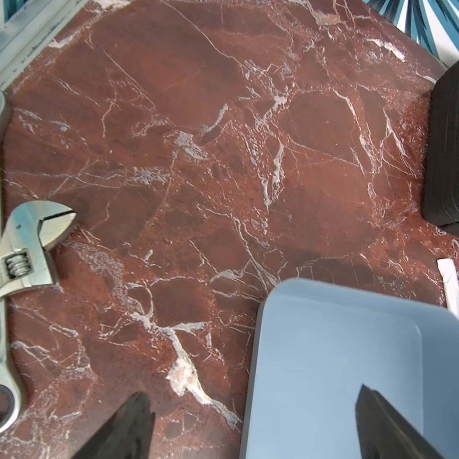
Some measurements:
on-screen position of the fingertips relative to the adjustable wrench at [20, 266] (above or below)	below
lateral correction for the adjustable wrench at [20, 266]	15.4cm left
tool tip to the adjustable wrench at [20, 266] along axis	9.4cm
